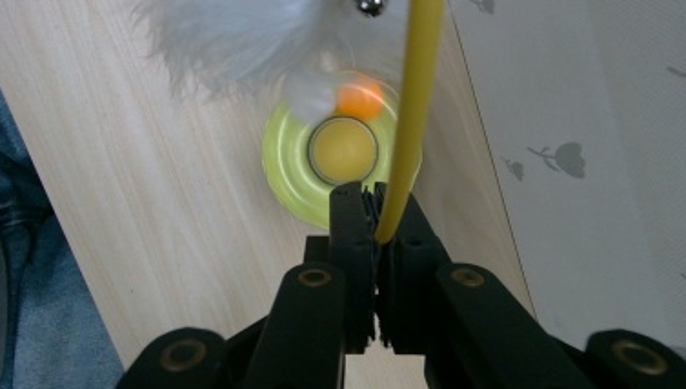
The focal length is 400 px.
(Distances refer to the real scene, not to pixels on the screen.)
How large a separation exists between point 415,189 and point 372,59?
0.091 m

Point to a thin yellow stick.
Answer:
(413, 100)

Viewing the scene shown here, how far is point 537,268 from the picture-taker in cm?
25.9

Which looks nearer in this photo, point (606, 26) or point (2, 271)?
point (606, 26)

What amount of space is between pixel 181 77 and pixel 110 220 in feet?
0.332

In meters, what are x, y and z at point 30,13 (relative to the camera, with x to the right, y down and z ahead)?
(-0.186, -0.108, 0.227)

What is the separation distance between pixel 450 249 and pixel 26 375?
0.972ft

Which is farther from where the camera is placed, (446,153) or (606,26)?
(446,153)

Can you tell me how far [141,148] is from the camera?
24.3cm

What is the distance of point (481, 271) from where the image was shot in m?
0.075

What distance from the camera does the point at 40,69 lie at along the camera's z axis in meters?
0.231

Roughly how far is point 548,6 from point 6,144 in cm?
34.8

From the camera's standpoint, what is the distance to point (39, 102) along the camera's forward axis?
232 millimetres

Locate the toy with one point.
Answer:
(333, 159)

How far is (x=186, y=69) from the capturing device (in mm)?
243

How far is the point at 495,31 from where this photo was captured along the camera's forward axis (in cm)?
21.7

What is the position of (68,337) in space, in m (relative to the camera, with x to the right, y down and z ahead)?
(-0.190, 0.099, 0.267)

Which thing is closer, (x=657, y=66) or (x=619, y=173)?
(x=657, y=66)

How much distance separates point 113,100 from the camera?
0.783ft
